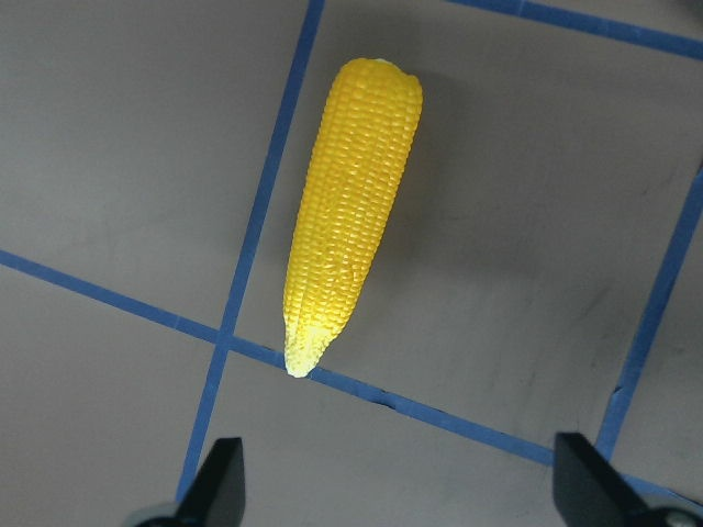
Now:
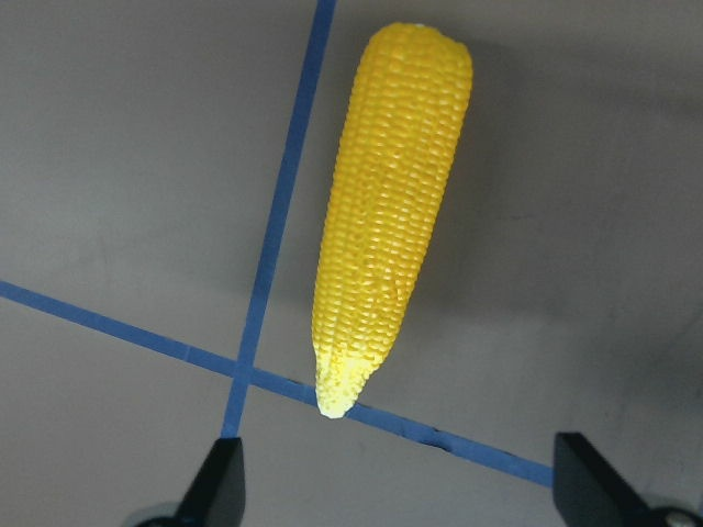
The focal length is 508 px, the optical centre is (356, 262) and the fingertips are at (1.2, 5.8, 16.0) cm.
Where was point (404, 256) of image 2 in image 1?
[360, 245]
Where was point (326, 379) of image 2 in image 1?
[293, 344]
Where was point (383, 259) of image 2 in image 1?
[342, 247]
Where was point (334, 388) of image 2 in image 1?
[299, 351]
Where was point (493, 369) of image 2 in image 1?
[432, 341]
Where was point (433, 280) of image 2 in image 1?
[386, 266]
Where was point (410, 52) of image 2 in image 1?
[370, 83]
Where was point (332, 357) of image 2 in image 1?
[298, 326]
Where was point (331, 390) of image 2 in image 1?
[296, 353]
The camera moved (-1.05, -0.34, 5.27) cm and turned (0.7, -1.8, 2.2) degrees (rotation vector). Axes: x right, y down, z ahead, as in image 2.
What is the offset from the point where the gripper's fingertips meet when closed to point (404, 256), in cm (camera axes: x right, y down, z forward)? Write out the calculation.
Match in image 1: (360, 245)
Lens distortion: small
Corrected for the turn = (360, 245) rotated by (-0.7, 1.8, -2.2) degrees = (375, 251)
Shift in x = 375 - 404 = -29 px
Pixels from centre = 375 - 356 = 19 px
Depth = (focal length × move right - pixels from centre × move ahead) / shift = (508 × (-1.05) - 19 × 5.27) / (-29) = (-533.4 - 100.13) / (-29) = -633.53 / (-29) = 21.8 cm
Right of the camera = (x - centre x) × depth / focal length = (404 - 356) × 21.8 / 508 = 2.1 cm
Down from the camera = (y - centre y) × depth / focal length = (256 - 262) × 21.8 / 508 = -0.3 cm
From the fingertips = (right, down, depth) - fingertips = (2.1, -0.3, 21.8) - (1.2, 5.8, 16.0) = (0.9, -6.1, 5.8) cm
If I closed now, would that point be between the fingertips? no
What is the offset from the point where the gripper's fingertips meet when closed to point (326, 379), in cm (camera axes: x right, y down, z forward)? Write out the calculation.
Match in image 1: (293, 344)
Lens distortion: small
Corrected for the turn = (293, 344) rotated by (-0.7, 1.8, -2.2) degrees = (312, 352)
Shift in y = 352 - 379 = -27 px
Pixels from centre = 352 - 262 = 90 px
Depth = (focal length × move down - pixels from centre × move ahead) / shift = (508 × (-0.34) - 90 × 5.27) / (-27) = (-172.72 - 474.3) / (-27) = -647.02 / (-27) = 24.0 cm
Right of the camera = (x - centre x) × depth / focal length = (326 - 356) × 24.0 / 508 = -1.4 cm
Down from the camera = (y - centre y) × depth / focal length = (379 - 262) × 24.0 / 508 = 5.5 cm
From the fingertips = (right, down, depth) - fingertips = (-1.4, 5.5, 24.0) - (1.2, 5.8, 16.0) = (-2.6, -0.3, 8.0) cm
If I closed now, would that point be between the fingertips? no
